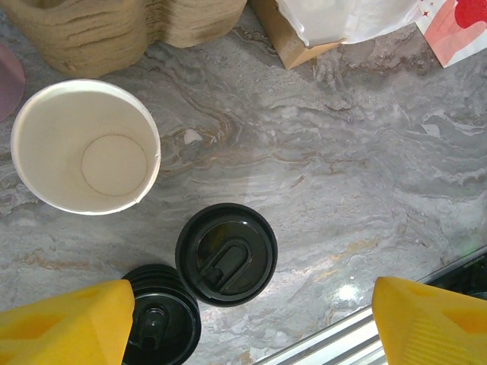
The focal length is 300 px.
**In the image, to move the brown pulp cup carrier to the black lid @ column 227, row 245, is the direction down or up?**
Down

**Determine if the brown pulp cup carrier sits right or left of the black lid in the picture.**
Left

